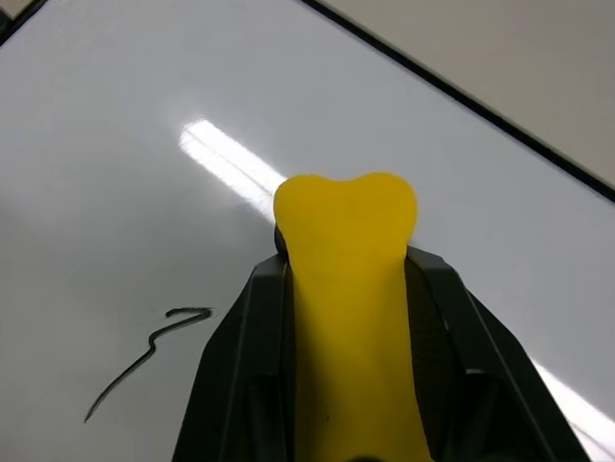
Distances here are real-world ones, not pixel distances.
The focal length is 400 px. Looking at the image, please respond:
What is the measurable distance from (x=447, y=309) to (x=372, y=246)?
1.01 inches

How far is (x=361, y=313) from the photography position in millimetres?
88

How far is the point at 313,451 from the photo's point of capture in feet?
0.26

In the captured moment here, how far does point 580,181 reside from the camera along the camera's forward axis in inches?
4.41

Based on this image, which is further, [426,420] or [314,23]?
[314,23]

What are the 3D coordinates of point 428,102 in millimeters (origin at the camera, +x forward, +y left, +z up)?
(120, -37, 39)

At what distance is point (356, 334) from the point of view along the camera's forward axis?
88mm

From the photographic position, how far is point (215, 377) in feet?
0.21

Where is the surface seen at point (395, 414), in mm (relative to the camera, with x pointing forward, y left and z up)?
(81, -18, -38)

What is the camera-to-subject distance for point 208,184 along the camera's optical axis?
12.1cm

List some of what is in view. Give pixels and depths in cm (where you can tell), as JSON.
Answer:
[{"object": "eraser", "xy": [349, 289], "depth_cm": 8.9}, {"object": "whiteboard", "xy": [109, 138]}]

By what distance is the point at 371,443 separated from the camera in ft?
0.26

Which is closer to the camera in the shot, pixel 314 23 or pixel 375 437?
pixel 375 437

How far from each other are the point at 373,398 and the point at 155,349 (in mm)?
61

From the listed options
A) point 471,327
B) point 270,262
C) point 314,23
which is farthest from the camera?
point 314,23

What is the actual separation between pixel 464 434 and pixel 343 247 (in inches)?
1.68

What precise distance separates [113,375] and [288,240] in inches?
2.47

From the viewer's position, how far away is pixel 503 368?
0.203 feet
